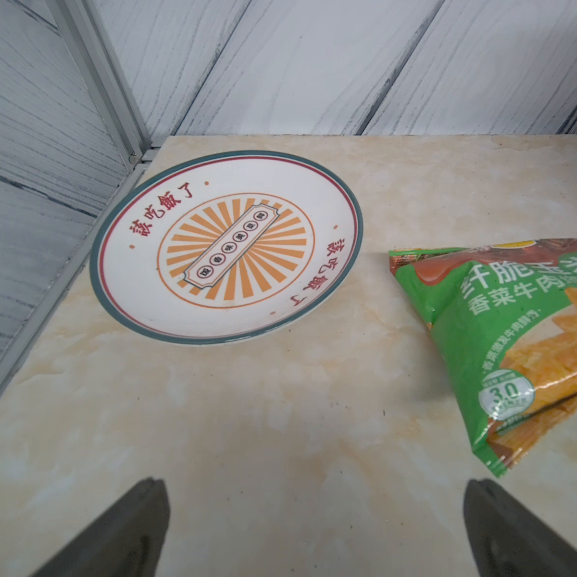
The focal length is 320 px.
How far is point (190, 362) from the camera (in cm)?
20.0
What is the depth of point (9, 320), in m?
0.27
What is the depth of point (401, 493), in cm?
15.7
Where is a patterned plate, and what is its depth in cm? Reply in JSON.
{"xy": [228, 245], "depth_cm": 25.1}
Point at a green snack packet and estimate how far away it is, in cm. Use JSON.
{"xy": [549, 321], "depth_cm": 14.9}
